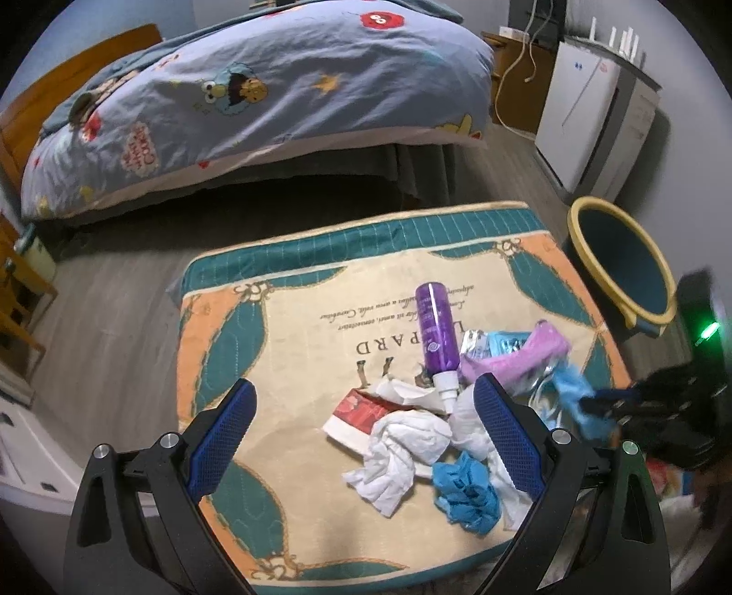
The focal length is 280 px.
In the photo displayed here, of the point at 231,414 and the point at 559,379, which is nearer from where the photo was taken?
the point at 231,414

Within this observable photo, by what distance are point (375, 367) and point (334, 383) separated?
0.138ft

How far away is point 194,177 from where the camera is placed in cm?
52.2

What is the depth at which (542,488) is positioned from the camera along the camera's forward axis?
0.053 m

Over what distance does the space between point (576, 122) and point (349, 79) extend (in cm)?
78.7

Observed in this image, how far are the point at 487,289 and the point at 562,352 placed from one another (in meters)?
0.117

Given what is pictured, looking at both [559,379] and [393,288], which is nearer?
[559,379]

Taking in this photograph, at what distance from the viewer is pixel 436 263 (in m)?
0.325

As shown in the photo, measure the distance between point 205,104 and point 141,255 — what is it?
1.753 feet

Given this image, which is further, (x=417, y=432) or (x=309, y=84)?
(x=309, y=84)

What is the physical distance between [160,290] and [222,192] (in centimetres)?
39.5

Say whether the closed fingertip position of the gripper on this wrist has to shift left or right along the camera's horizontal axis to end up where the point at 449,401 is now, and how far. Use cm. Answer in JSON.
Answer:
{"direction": "right", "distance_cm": 7.1}

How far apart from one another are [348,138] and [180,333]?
0.404 m

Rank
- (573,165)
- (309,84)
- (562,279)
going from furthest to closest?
(573,165), (309,84), (562,279)

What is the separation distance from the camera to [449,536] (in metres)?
0.171

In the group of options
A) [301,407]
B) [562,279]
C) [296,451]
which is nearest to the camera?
[296,451]

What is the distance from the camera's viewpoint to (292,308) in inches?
11.75

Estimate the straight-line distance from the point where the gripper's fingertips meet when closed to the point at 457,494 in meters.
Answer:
0.137

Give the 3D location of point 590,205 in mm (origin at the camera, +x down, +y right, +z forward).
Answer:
(-172, 398, 361)

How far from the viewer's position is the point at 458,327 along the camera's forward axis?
0.282 m

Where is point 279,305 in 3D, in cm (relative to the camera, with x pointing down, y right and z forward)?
(0.4, -9.5, 29.9)

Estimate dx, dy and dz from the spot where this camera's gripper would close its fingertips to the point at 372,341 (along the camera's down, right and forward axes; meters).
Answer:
(0.004, 0.006, 0.147)

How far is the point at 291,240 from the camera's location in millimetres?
339

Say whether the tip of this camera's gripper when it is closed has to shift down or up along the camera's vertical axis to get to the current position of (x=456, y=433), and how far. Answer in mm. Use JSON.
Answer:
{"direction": "down", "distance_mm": 69}

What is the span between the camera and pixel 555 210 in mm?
748

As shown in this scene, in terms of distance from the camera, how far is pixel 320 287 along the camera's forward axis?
312 millimetres

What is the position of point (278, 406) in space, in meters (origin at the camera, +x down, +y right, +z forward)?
(0.096, -0.081, 0.241)
